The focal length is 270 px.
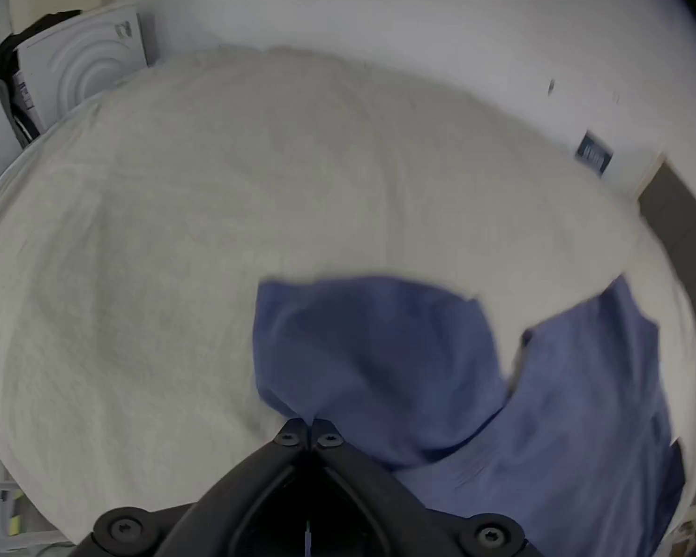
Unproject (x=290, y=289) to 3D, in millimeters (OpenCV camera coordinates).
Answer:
(-39, 7, 181)

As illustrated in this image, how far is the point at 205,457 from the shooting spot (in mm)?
114

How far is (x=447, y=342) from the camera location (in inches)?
7.14

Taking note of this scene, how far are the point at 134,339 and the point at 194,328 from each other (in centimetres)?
4.8

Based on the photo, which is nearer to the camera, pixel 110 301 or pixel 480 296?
pixel 110 301

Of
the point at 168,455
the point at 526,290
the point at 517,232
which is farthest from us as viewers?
the point at 517,232

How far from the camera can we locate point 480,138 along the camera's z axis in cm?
43.4

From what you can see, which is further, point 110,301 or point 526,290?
point 526,290

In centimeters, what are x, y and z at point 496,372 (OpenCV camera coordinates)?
(11.4, 6.8, 17.5)

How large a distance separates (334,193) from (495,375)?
20.5cm

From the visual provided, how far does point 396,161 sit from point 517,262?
0.571 feet

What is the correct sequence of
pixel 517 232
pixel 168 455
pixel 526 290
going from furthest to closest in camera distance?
pixel 517 232
pixel 526 290
pixel 168 455

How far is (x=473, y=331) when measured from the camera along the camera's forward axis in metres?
0.190

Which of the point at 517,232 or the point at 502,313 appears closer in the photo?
the point at 502,313

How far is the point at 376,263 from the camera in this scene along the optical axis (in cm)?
20.8

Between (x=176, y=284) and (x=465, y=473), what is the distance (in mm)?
244

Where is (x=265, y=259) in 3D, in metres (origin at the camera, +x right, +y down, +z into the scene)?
(-0.061, -0.014, 0.193)

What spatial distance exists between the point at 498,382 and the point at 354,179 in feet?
0.729

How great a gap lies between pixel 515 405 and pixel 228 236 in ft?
0.866

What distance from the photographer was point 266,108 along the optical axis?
0.339m

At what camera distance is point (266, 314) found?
6.55 inches

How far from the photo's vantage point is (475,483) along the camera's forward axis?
133mm

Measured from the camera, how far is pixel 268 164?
0.256 m
